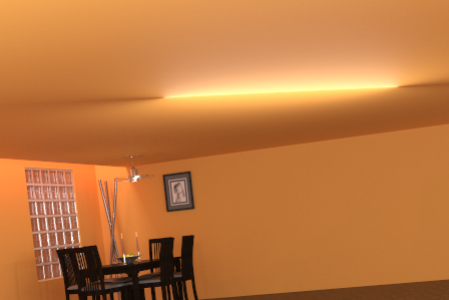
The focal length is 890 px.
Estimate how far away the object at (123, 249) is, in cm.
905.8
